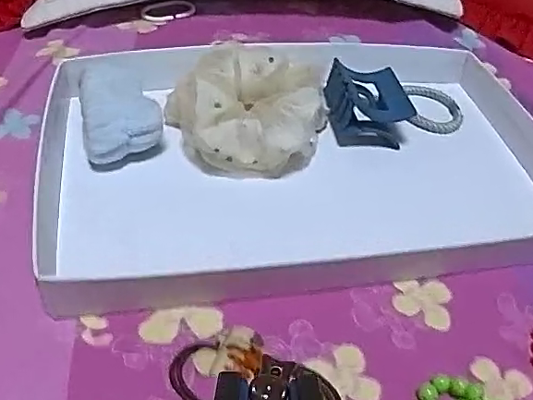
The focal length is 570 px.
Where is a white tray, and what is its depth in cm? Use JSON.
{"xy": [160, 231], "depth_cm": 32.0}
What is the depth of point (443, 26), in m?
0.526
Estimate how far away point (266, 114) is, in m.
0.352
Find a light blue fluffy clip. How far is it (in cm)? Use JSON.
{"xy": [119, 118], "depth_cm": 33.2}
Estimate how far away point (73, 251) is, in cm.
30.4
